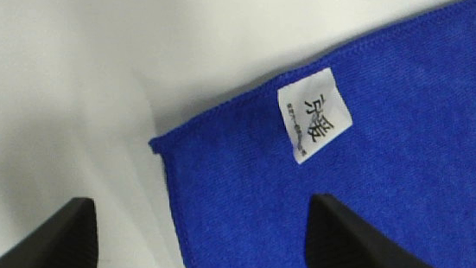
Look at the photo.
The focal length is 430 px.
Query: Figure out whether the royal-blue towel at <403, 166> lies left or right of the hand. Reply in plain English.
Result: To center on the royal-blue towel at <403, 166>, the arm must translate right.
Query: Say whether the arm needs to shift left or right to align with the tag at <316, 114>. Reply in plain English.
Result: With respect to the fingers, the tag at <316, 114> is located on the right.
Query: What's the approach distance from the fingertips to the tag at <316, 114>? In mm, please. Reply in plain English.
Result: To be level with the tag at <316, 114>, the gripper must still advance 61 mm.
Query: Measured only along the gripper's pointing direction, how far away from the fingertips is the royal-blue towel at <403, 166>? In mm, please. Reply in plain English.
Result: Along where the gripper points, the separation between its tips and the royal-blue towel at <403, 166> is 67 mm.
